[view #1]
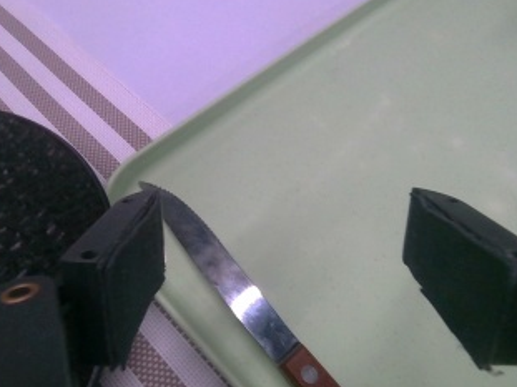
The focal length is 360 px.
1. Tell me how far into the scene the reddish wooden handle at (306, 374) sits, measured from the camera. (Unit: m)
It's about 0.135m away.
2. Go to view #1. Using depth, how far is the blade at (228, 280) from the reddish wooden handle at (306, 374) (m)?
Roughly 0.049m in a straight line.
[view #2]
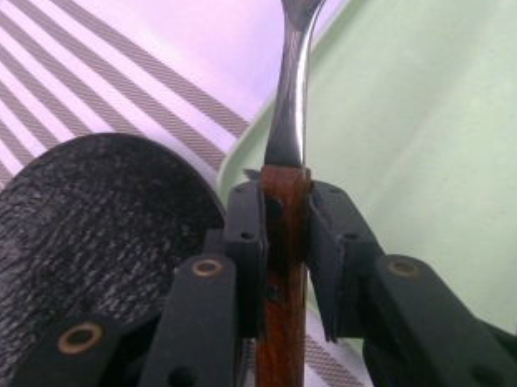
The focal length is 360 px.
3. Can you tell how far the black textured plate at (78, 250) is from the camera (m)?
0.221m or so.
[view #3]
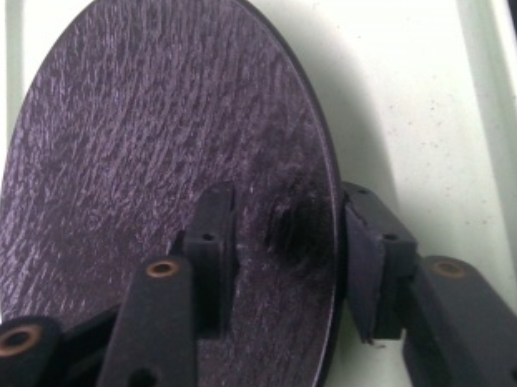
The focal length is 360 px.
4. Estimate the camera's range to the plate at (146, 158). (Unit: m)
The plate at (146, 158) sits about 0.143m away.
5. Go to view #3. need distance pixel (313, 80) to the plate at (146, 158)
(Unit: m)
Looks like 0.071m.
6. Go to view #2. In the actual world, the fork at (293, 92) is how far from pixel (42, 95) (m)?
Straight line: 0.262m.
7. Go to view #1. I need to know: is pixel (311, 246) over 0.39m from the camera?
No
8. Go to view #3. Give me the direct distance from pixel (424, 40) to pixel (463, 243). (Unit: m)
0.057m or so.
